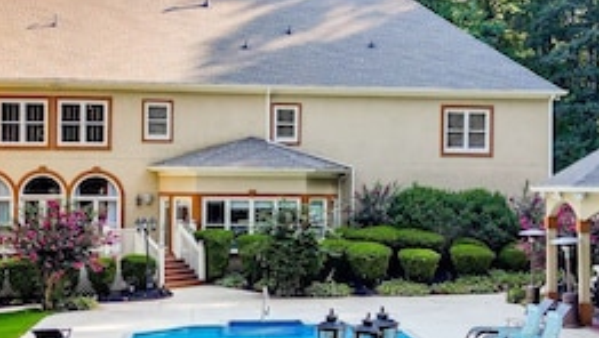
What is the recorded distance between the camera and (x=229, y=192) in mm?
24915

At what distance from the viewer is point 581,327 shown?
1744 cm

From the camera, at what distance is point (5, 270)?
68.6 ft

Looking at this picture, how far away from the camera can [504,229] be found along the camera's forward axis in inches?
982

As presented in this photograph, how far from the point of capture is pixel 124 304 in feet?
67.1

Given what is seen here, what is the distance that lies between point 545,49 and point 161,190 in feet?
70.5

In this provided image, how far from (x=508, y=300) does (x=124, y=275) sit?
1029 cm

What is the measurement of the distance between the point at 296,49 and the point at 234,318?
1271 cm

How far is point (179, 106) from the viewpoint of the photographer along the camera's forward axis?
26.6 m

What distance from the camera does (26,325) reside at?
17.8 metres

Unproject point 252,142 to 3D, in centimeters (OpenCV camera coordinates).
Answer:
(-152, -87, 2639)

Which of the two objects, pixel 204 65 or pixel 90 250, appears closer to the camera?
pixel 90 250

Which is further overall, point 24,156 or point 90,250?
point 24,156

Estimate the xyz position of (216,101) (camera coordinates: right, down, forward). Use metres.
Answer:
(-2.75, -2.25, 26.73)

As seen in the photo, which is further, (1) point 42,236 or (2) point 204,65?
(2) point 204,65

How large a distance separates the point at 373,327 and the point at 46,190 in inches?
864

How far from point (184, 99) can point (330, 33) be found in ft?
20.3

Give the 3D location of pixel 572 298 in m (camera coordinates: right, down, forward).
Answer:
(6.41, 3.02, 18.28)

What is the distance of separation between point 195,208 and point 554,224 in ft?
36.4

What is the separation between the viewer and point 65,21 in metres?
28.1

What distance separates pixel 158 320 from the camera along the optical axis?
18.1 meters
